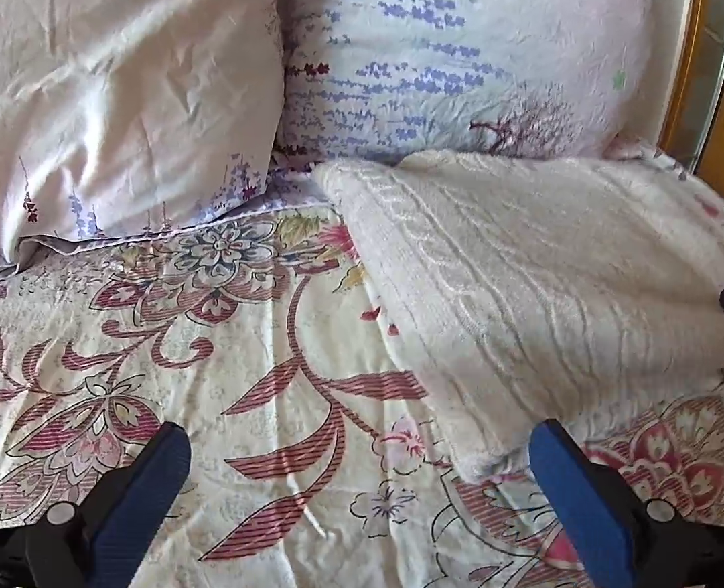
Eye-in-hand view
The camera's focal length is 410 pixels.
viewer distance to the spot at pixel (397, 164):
32.1 centimeters
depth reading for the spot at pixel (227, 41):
20.4 centimeters
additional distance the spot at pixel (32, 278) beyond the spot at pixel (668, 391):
6.4 centimeters
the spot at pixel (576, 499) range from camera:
7.7 centimeters
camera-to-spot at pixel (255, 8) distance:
20.4 centimeters
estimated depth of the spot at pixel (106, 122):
18.8 centimeters
